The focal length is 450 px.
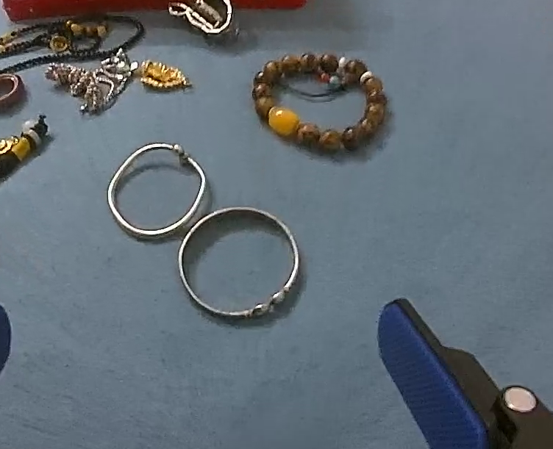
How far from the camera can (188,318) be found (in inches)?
6.89

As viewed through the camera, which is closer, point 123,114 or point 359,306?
point 359,306

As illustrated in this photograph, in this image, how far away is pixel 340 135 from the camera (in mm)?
218

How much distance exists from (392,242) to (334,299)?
3.9 cm

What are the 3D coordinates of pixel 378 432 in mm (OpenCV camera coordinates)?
(41, 78, 155)

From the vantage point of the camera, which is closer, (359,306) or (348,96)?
(359,306)

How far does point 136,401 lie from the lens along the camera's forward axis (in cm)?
15.6

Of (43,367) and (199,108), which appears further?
(199,108)

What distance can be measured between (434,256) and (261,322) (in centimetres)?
8.3

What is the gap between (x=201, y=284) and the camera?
0.600 feet

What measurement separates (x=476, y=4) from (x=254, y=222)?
27.9 centimetres

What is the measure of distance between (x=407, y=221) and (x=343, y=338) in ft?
0.209

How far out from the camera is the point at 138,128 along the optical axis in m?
0.228

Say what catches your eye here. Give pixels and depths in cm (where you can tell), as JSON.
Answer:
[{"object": "blue bench", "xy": [525, 215], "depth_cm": 20.9}, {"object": "silver bangles", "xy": [238, 263]}]

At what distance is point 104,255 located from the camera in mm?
187

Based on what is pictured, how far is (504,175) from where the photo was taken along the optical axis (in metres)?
0.222

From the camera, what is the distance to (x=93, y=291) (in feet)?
0.584

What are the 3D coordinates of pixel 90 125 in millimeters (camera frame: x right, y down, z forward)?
(-101, -54, 228)
